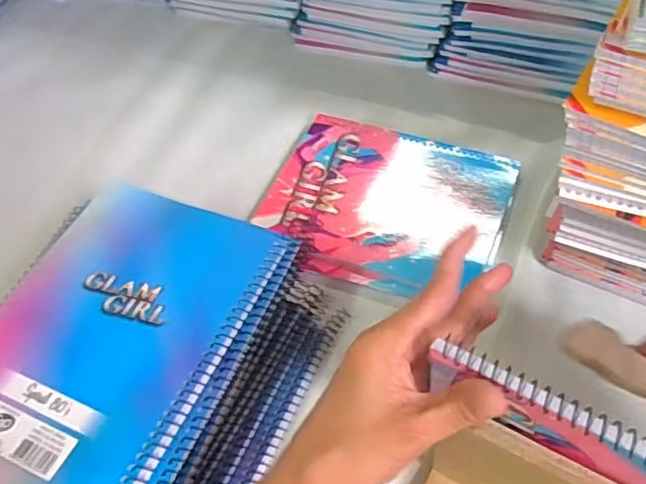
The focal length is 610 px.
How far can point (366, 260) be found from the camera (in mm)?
486

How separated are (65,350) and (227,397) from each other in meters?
0.098

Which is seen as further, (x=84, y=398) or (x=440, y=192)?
(x=440, y=192)

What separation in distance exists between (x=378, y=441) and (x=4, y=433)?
213 millimetres

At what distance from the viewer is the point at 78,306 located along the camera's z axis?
0.392m

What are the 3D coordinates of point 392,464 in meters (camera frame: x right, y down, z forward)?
(0.033, 0.102, 0.276)

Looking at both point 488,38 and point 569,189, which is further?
point 488,38

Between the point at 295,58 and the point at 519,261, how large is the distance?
31.7cm

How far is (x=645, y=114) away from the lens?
1.007 ft

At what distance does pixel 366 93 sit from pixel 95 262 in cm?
31.4

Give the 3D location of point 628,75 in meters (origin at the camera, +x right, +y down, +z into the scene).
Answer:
(0.156, -0.085, 0.296)

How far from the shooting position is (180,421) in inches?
13.63

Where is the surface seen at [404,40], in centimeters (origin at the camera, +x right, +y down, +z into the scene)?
(8.7, -20.8, 62.4)

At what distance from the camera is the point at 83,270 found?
411 millimetres

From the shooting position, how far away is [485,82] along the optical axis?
1.921ft

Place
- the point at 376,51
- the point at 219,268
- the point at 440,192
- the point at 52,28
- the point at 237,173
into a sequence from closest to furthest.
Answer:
the point at 219,268 → the point at 440,192 → the point at 237,173 → the point at 376,51 → the point at 52,28

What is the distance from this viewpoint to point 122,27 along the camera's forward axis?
73.4 centimetres

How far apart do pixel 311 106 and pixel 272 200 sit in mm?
115

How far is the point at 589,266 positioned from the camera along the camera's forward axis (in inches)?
17.31

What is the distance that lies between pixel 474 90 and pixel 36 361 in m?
0.441

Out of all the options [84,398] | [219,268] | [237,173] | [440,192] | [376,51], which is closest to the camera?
[84,398]

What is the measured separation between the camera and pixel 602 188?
36.3 cm

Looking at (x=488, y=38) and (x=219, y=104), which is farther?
(x=219, y=104)
